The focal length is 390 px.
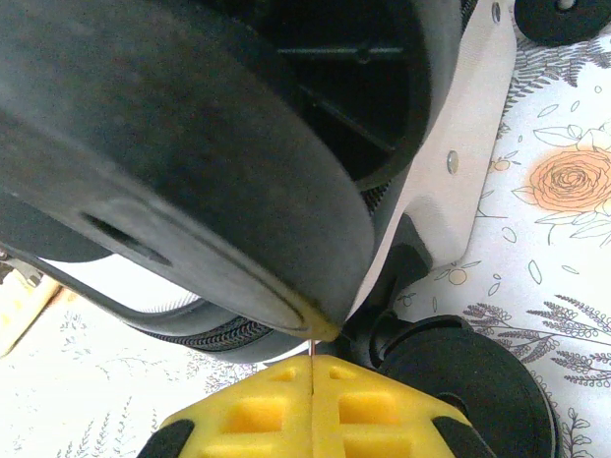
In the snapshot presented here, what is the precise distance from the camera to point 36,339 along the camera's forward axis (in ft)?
1.329

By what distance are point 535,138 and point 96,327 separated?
0.381 metres

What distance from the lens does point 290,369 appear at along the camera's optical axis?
0.272 ft

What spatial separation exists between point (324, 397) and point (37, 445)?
33.8cm

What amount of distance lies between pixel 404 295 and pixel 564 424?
86 mm

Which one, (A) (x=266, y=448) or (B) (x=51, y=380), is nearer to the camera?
(A) (x=266, y=448)

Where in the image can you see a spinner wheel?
(186,161)

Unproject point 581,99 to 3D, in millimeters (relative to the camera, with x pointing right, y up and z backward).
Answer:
(160, 75, -219)

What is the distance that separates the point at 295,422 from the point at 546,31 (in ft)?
0.928

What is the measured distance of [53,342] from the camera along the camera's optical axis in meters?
0.381

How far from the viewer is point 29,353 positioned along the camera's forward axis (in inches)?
15.55

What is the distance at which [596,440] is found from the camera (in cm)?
13.3

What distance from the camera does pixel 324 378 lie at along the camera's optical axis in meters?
0.077

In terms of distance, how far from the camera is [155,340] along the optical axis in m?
0.297

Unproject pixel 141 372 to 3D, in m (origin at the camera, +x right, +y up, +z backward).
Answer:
(-0.122, -0.107, -0.283)

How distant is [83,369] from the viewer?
32.6 cm

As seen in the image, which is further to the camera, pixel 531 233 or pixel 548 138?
pixel 548 138

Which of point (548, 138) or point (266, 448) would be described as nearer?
point (266, 448)
